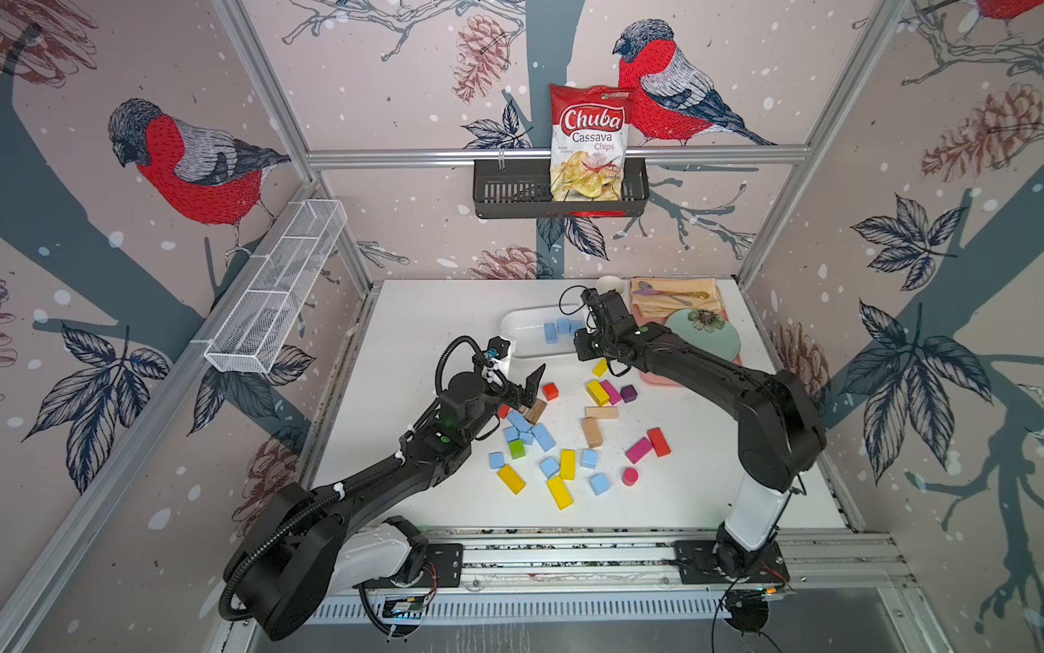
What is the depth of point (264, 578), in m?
0.414
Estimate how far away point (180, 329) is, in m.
0.654
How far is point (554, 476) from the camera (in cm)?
84.8
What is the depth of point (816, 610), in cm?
70.8
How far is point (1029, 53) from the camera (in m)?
0.539
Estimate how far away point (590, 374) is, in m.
1.020
